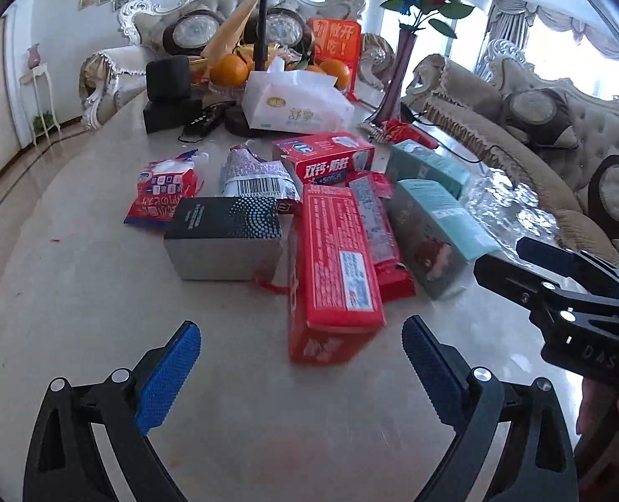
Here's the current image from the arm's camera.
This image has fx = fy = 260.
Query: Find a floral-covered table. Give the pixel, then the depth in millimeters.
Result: I don't see a floral-covered table.
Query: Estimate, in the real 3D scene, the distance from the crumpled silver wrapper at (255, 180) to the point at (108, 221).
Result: That's roughly 148 mm.
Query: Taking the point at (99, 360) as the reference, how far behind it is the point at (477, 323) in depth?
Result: Close to 54 mm.
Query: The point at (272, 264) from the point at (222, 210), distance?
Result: Best guess: 45 mm.
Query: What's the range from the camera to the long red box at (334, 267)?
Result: I'd estimate 120 mm.
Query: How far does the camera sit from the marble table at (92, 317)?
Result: It's roughly 123 mm from the lens.
